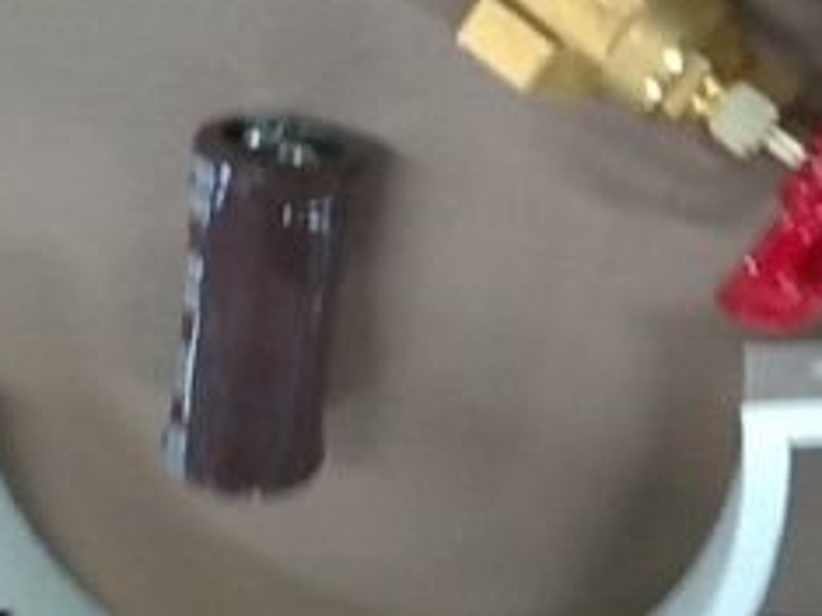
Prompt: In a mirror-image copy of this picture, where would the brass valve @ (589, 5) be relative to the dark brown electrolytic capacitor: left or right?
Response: left

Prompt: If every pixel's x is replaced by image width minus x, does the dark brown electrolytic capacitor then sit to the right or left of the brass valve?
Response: right

